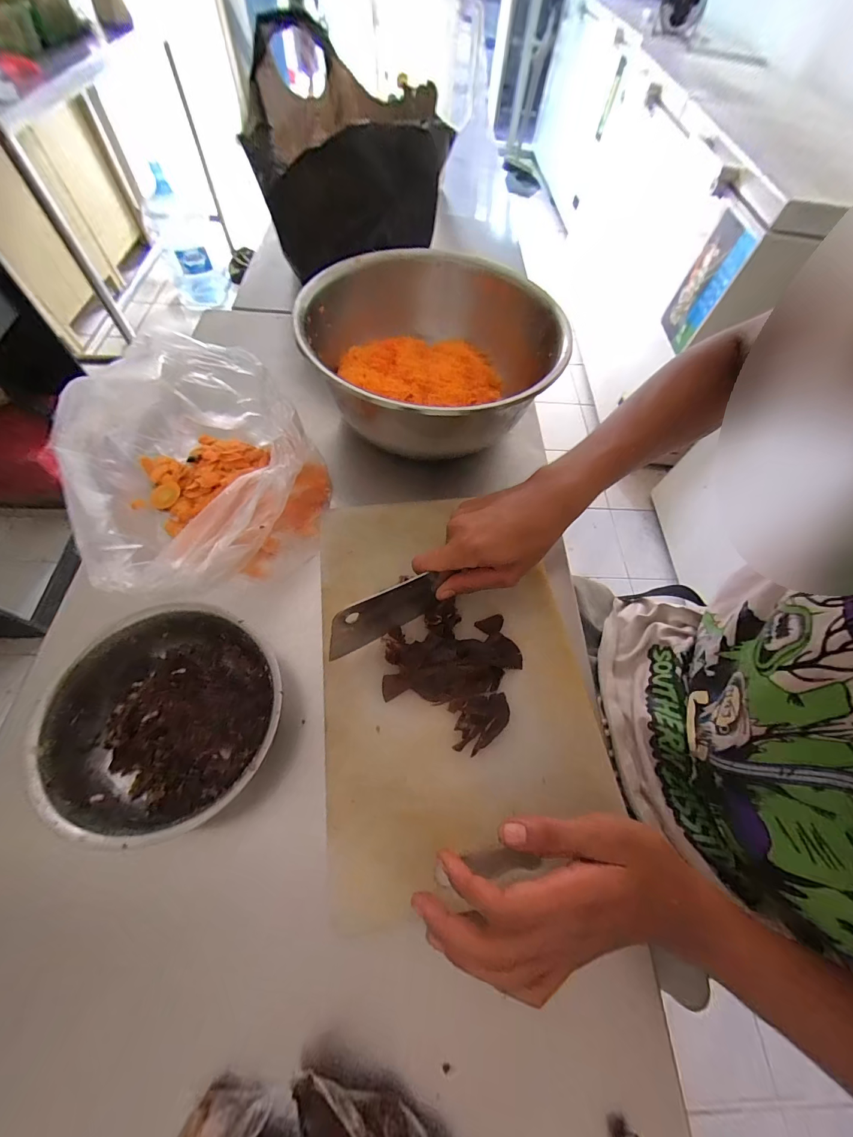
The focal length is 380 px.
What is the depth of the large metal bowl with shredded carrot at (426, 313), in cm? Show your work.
Edge pixels: (295, 340), (572, 340)
True size ≈ 32.8 cm
Size in pixels = 572 - 295 = 277 px
Distance = focal length * true size / size in pixels = 380 * 32.8 / 277 = 45.0 cm
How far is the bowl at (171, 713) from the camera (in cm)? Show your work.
Edge pixels: (34, 726), (278, 726)
True size ≈ 18.5 cm
Size in pixels = 278 - 34 = 244 px
Distance = focal length * true size / size in pixels = 380 * 18.5 / 244 = 28.8 cm
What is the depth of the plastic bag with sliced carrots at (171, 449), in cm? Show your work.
Edge pixels: (56, 465), (324, 465)
True size ≈ 26.3 cm
Size in pixels = 324 - 56 = 268 px
Distance = focal length * true size / size in pixels = 380 * 26.3 / 268 = 37.3 cm
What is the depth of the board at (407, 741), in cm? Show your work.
Edge pixels: (399, 504), (399, 923)
True size ≈ 38.6 cm
Size in pixels = 923 - 504 = 419 px
Distance = focal length * true size / size in pixels = 380 * 38.6 / 419 = 35.0 cm
